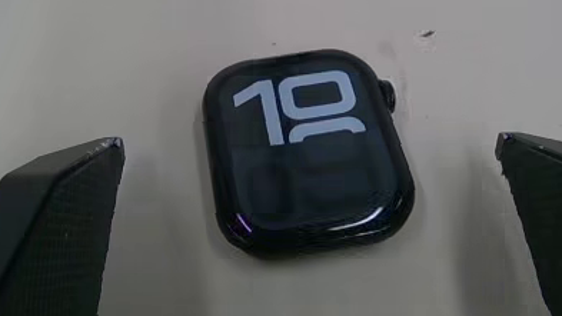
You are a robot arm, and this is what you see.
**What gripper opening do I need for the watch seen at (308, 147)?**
I'd say 1.4 in.

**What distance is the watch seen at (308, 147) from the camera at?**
It's roughly 4.1 in from the lens.

